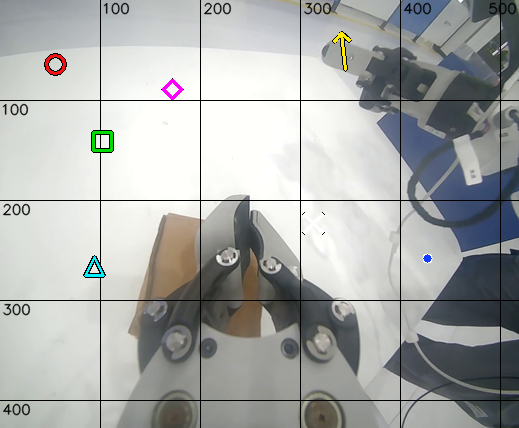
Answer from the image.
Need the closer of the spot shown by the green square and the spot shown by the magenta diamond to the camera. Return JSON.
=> {"result": "spot shown by the green square"}
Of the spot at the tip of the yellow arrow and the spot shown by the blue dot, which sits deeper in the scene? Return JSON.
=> {"result": "spot at the tip of the yellow arrow"}
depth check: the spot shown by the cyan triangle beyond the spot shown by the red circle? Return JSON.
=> {"result": false}
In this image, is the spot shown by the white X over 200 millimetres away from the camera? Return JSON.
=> {"result": true}
